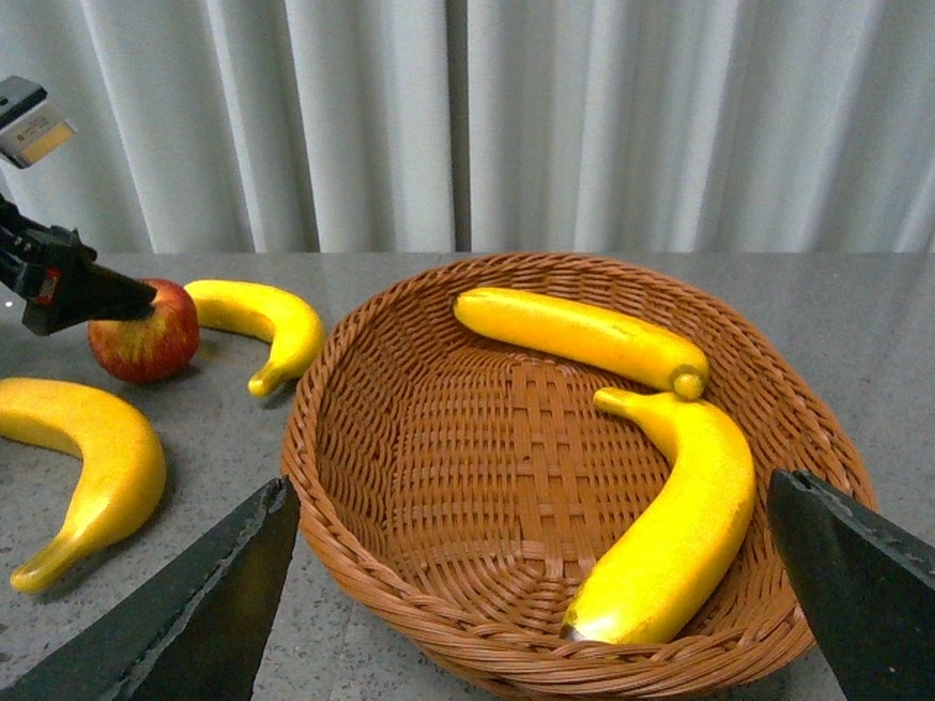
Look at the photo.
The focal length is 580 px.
Q1. From fingertips to the long banana seen at x=599, y=336, what's the distance?
A1. 291 mm.

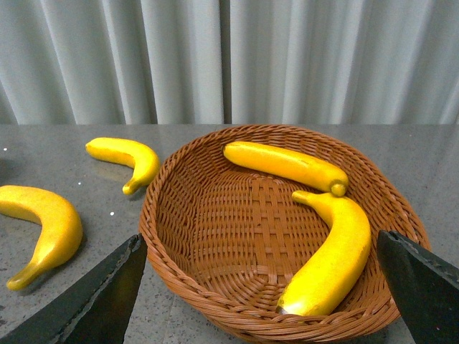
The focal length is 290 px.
Q2. From fingertips to the yellow banana seen at x=302, y=168, what's the distance?
A2. 287 mm.

